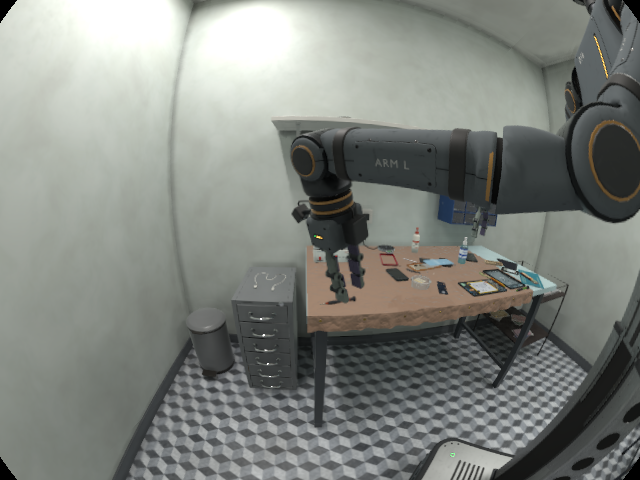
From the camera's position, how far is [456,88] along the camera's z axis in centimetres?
113.1

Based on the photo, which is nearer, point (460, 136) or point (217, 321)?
point (460, 136)

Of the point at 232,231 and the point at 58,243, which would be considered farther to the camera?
the point at 232,231

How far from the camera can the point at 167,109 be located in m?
1.023

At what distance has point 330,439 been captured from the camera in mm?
832

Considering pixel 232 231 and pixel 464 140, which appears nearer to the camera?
pixel 464 140

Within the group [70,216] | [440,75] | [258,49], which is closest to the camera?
[70,216]

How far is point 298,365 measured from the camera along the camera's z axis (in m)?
1.353

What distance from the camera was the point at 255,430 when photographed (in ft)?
2.799

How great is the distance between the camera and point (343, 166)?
0.821 ft

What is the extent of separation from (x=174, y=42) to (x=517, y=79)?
2.530 meters

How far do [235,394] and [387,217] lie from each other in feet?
4.508

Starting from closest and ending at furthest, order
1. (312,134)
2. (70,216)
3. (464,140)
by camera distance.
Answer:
(464,140)
(312,134)
(70,216)

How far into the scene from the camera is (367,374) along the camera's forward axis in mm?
1275

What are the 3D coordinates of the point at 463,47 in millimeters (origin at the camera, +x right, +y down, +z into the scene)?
(1030, -1382, 1034)

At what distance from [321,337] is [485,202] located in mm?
687

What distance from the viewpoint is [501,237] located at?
1.434 metres

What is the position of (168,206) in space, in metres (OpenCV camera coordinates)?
(-0.921, -0.204, 1.200)

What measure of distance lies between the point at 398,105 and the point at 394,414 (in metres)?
1.740

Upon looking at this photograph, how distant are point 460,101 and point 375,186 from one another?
34.46 inches

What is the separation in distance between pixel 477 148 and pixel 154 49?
1.496 m

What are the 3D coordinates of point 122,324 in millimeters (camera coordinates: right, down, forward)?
(-897, 384, 740)

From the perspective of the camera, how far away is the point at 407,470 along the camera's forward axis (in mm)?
618
